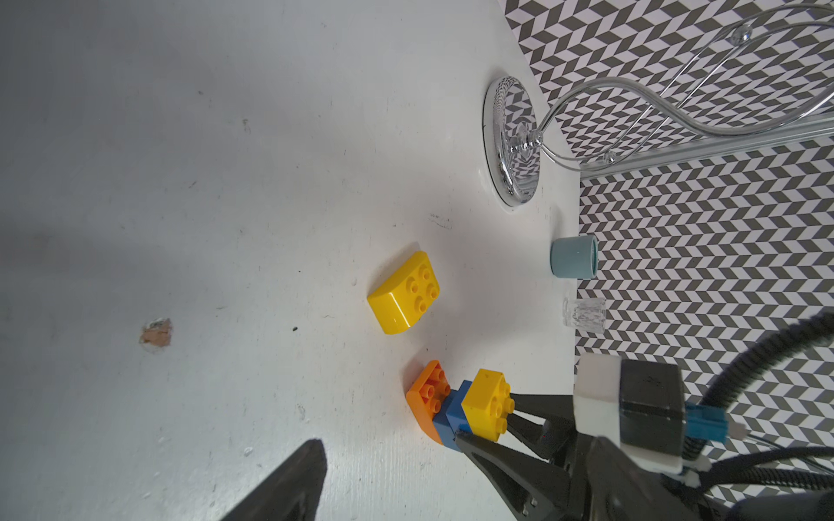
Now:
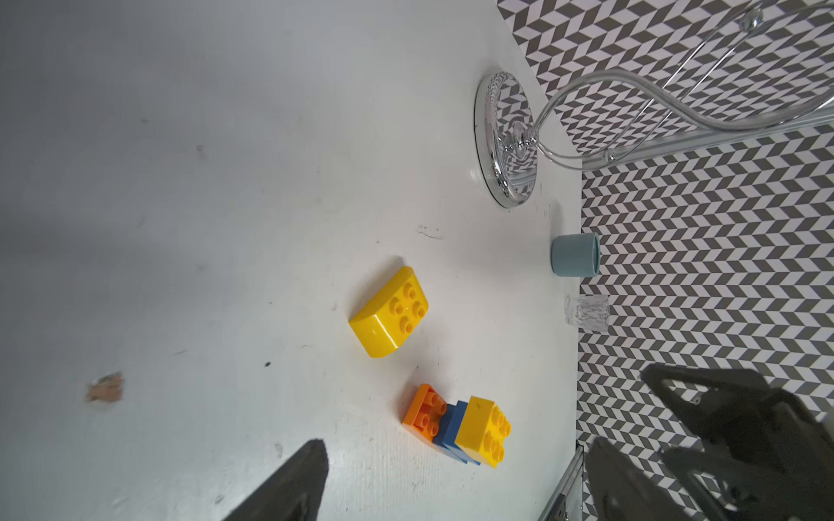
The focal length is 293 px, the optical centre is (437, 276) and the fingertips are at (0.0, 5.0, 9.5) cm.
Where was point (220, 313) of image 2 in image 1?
[256, 277]
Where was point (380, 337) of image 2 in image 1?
[395, 315]
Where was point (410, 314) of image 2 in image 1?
[424, 294]
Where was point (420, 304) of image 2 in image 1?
[433, 286]
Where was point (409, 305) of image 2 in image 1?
[424, 286]
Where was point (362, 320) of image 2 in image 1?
[380, 297]
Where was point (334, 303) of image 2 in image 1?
[355, 279]
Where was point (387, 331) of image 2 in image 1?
[401, 309]
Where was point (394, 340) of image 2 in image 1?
[407, 319]
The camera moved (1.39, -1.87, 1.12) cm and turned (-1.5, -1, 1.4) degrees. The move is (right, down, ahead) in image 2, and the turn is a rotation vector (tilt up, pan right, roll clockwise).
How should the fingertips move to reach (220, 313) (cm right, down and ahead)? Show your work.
Same point in image 1: (256, 277)
Lens distortion: small
Corrected for the turn = (256, 277) rotated by (1.5, 1, -1.4) degrees = (263, 274)
Parallax in x = 263 - 220 = 43 px
Pixels from centre = 263 - 437 = -174 px
Depth = (focal length * move right - pixels from centre * move ahead) / parallax = (293 * 1.39 - (-174) * 1.12) / 43 = (407.27 - (-194.88)) / 43 = 602.15 / 43 = 14.0 cm
Right of the camera = (x - centre x) * depth / focal length = (220 - 437) * 14.0 / 293 = -10.4 cm
Down from the camera = (y - centre y) * depth / focal length = (313 - 276) * 14.0 / 293 = 1.8 cm
Offset = (right, down, depth) - fingertips = (-10.4, 1.8, 14.0) - (0.0, 5.0, 9.5) = (-10.4, -3.2, 4.5) cm
Between the fingers? no
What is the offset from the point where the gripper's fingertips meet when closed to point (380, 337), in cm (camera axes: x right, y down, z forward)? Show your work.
Same point in image 1: (395, 315)
Lens distortion: small
Corrected for the turn = (395, 315) rotated by (1.5, 1, -1.4) degrees = (401, 308)
Parallax in y = 308 - 337 = -29 px
Pixels from centre = 308 - 276 = 32 px
Depth = (focal length * move down - pixels from centre * move ahead) / parallax = (293 * (-1.87) - 32 * 1.12) / (-29) = (-547.91 - 35.84) / (-29) = -583.75 / (-29) = 20.1 cm
Right of the camera ~ -3.9 cm
Down from the camera ~ 4.0 cm
Offset = (right, down, depth) - fingertips = (-3.9, 4.0, 20.1) - (0.0, 5.0, 9.5) = (-3.9, -1.0, 10.6) cm
Between the fingers? no
